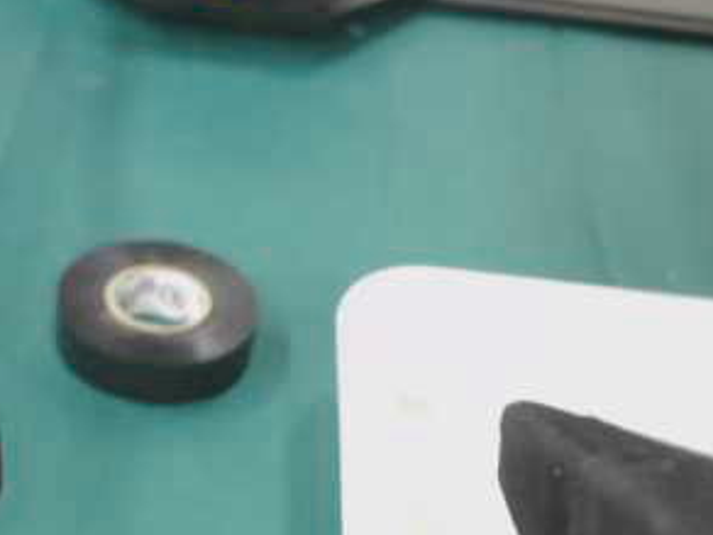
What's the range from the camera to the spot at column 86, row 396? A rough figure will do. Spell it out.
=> fifty-two centimetres
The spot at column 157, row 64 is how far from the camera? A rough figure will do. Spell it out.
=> seventy-two centimetres
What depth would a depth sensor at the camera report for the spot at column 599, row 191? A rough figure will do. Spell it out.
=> sixty-nine centimetres
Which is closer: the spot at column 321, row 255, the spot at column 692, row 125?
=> the spot at column 321, row 255
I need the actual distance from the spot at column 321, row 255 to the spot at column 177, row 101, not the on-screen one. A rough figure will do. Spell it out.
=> twelve centimetres
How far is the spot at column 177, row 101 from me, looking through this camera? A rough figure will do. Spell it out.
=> seventy centimetres
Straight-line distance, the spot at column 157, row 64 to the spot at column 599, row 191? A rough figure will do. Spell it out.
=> twenty centimetres
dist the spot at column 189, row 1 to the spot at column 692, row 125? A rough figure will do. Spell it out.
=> twenty-four centimetres
